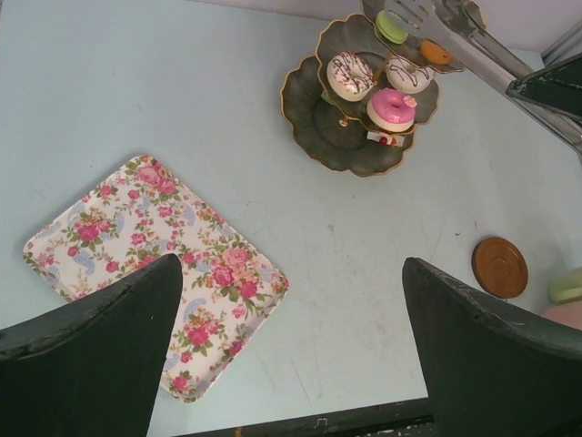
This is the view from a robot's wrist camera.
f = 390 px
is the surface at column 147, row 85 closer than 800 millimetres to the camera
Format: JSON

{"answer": true}

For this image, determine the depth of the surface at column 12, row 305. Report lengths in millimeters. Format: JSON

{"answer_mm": 480}

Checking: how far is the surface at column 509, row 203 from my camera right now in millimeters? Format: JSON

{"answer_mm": 743}

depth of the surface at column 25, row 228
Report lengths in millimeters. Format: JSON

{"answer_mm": 513}

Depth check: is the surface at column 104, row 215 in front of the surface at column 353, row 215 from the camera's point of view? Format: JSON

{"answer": true}

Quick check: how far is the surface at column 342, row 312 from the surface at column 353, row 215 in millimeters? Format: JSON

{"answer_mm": 161}

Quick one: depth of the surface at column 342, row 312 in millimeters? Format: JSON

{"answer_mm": 586}

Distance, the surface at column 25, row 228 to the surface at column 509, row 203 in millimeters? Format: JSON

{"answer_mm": 805}

